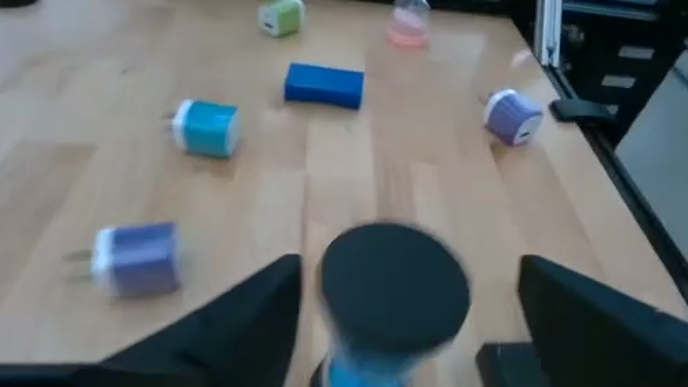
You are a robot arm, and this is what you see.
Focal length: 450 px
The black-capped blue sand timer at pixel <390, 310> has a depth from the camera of 5 in.
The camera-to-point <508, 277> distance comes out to 10 in.
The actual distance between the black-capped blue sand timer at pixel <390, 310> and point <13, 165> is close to 11 in.
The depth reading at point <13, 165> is 11 in.
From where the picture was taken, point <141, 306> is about 9 in away.
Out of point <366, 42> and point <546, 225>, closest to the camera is point <546, 225>.
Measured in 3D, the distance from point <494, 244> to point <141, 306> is 8 in.
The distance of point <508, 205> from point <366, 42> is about 9 in.
